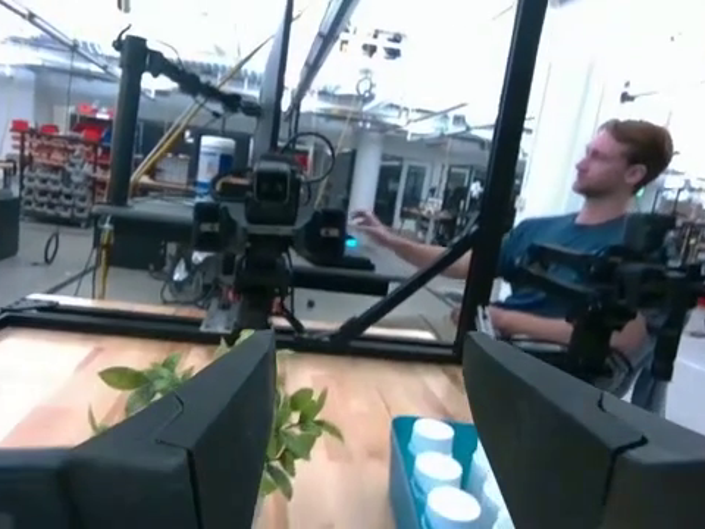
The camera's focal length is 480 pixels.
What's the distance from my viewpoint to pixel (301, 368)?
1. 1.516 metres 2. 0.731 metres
2. 0.731 metres
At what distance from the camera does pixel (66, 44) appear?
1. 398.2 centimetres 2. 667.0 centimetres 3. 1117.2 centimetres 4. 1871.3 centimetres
1. 398.2 centimetres
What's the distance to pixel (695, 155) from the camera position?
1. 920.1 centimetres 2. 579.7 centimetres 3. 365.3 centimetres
3. 365.3 centimetres
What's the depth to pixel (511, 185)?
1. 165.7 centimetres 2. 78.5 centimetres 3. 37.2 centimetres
2. 78.5 centimetres
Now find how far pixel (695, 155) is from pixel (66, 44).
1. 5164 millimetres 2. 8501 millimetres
1. 5164 millimetres
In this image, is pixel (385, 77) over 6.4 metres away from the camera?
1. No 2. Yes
1. No
